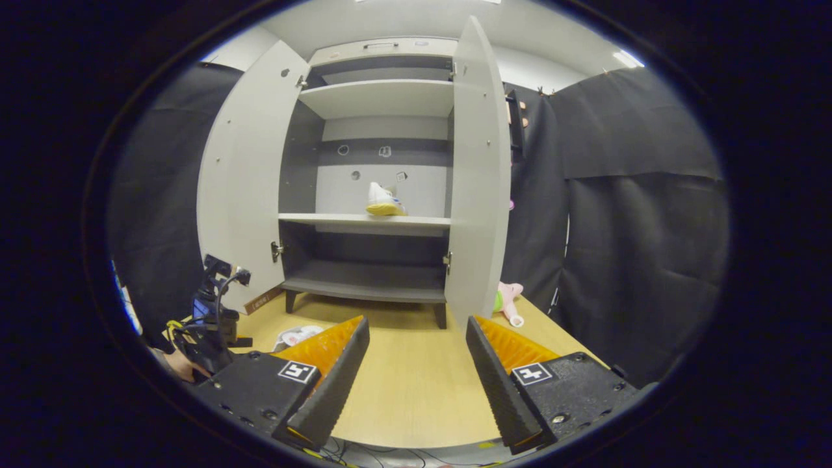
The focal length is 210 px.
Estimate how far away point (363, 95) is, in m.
0.484
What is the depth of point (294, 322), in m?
0.462
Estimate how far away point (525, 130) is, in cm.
86.8
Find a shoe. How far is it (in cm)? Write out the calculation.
Position in the image: (385, 205)
Edge pixels: (368, 197), (400, 203)
Apparent size = √((400 − 368)² + (203 − 197)²) = 33 px
Actual size ≈ 7.3 cm
Depth = focal length × actual size ÷ apparent size = 210 × 7.3 ÷ 33 = 46.5 cm
